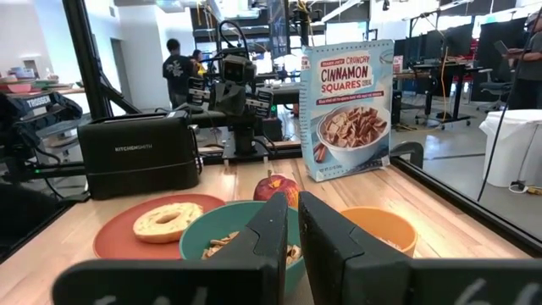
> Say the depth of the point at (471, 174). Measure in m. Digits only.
2.627
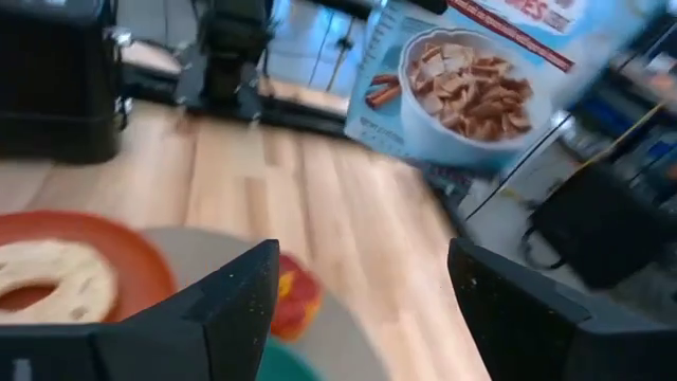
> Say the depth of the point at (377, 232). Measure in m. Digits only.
0.472
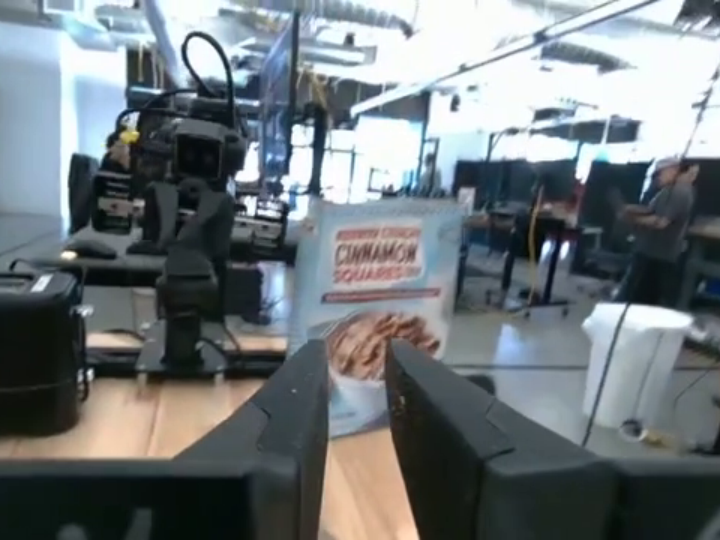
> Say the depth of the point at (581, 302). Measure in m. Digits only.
5.373
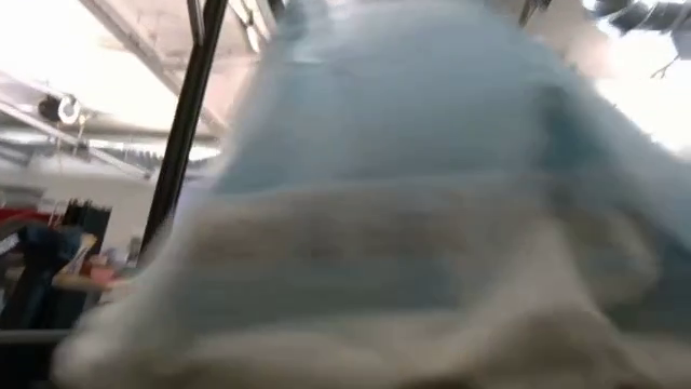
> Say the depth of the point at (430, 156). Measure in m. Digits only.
0.063
